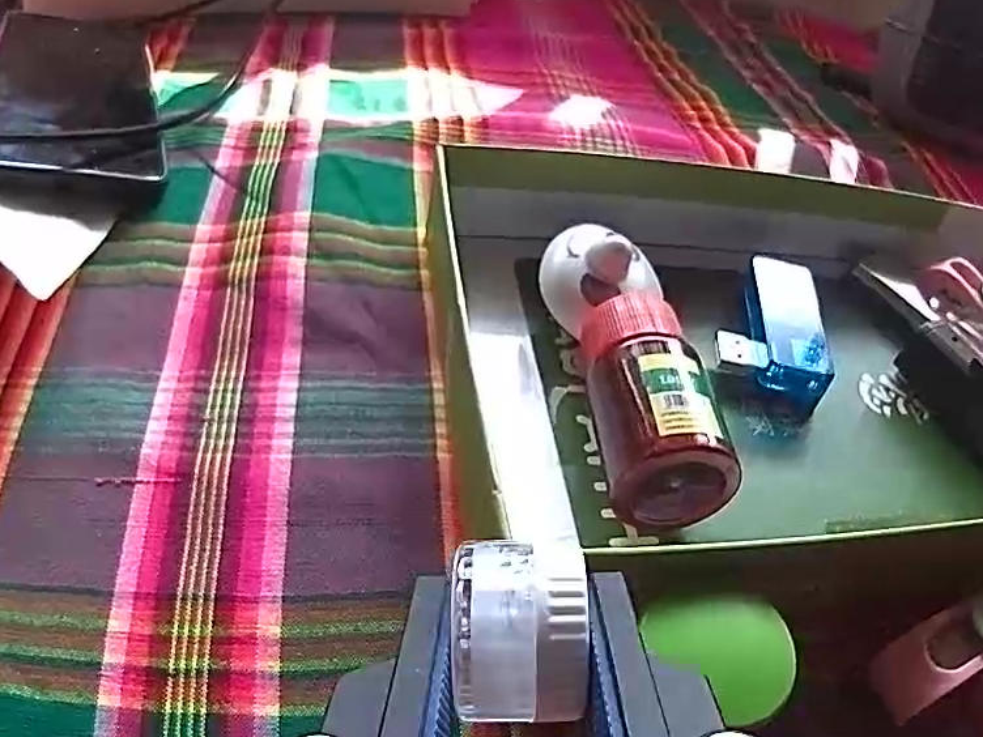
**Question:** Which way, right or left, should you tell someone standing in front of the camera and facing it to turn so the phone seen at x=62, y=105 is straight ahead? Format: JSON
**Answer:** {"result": "right"}

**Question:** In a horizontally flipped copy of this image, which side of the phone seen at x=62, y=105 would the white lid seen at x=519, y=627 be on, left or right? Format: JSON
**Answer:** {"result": "left"}

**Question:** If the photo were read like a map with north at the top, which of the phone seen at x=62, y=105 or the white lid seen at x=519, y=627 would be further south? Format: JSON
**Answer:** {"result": "the white lid"}

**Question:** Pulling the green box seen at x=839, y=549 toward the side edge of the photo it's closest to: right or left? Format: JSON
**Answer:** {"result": "right"}

